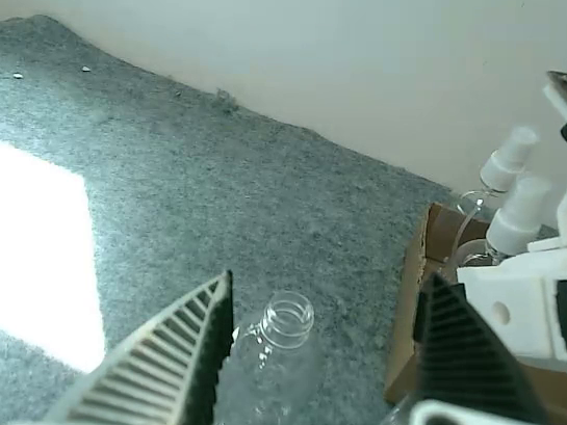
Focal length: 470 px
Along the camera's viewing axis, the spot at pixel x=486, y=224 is 37.6 centimetres out.
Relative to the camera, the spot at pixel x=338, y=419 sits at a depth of 28.0 centimetres.
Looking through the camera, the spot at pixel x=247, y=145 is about 48.4 centimetres away.
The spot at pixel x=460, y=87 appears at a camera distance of 45.6 centimetres.
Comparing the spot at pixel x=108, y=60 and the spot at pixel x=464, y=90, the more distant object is the spot at pixel x=108, y=60.
